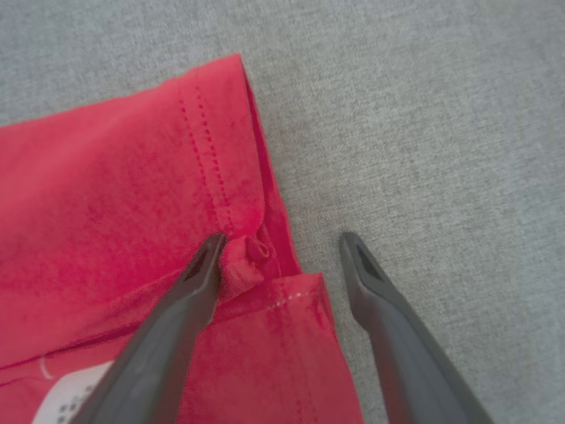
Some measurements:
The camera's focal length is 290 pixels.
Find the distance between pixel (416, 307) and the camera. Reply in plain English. Seen from the camera, pixel (416, 307) lies at a depth of 94 mm.
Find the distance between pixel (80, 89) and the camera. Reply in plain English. Seen from the camera, pixel (80, 89) lies at a depth of 111 mm.
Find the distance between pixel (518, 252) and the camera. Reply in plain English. Seen from the camera, pixel (518, 252) lies at a depth of 94 mm.
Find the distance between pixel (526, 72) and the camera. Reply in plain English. Seen from the camera, pixel (526, 72) lies at a depth of 102 mm.
